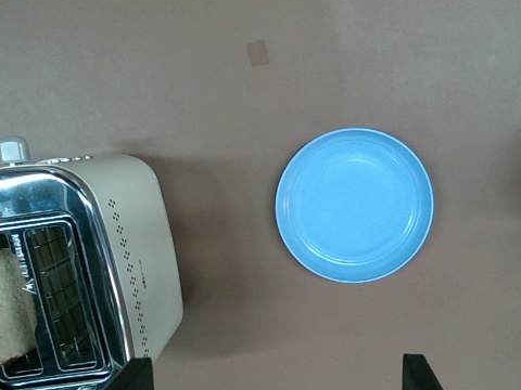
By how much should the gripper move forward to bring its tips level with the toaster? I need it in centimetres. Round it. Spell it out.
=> Twenty-one centimetres
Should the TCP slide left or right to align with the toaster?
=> Left
